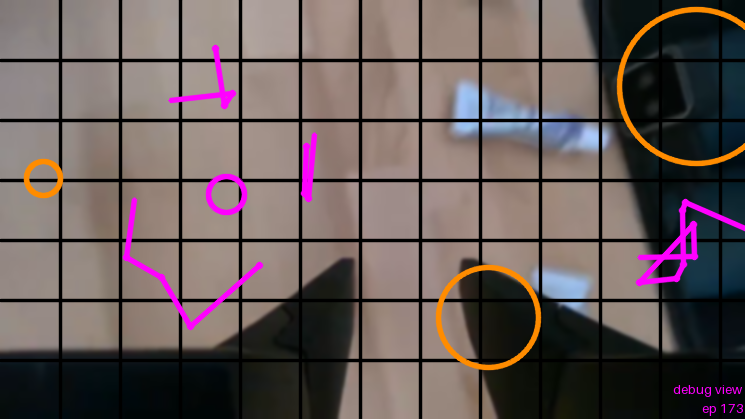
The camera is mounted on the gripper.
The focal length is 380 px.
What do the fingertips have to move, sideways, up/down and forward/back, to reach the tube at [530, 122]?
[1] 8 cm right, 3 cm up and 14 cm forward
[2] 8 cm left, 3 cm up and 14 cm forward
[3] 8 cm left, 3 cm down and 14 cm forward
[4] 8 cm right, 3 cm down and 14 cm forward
[1]
